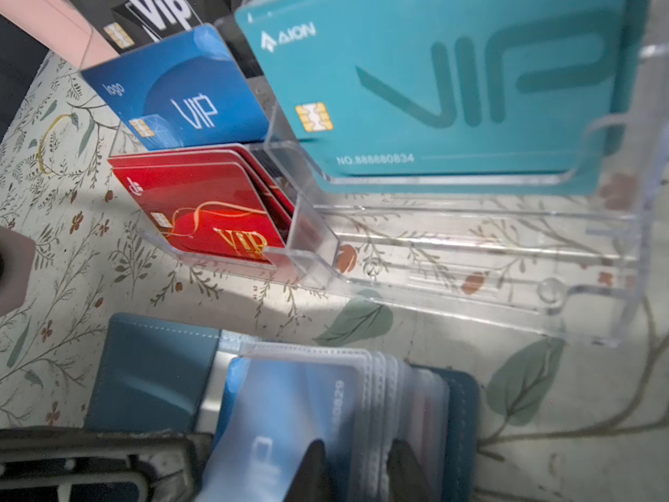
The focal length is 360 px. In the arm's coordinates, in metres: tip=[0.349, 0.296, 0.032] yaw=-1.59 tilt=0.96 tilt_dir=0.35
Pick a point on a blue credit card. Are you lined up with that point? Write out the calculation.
Blue credit card: at (438, 59)
Going straight down, the gripper lands at: (357, 462)
Offset right in the picture ≈ 0.038 m
Offset up in the picture ≈ 0.080 m
Picture right, in the arm's axes = (cos(yaw), sin(yaw)) = (cos(-1.59), sin(-1.59)) = (-0.019, -1.000)
Picture up, in the arm's axes = (-sin(yaw), cos(yaw)) = (1.000, -0.019)
Move = offset right × picture right + offset up × picture up = 0.038 × (-0.019, -1.000) + 0.080 × (1.000, -0.019) = (0.079, -0.040) m
Target = tip + move = (0.349, 0.296) + (0.079, -0.040) = (0.428, 0.256) m
Length of the move = √(0.079² + (-0.040)²) = 0.089 m
Lined up (within 0.02 m)? 0.089 ≥ 0.02, so no
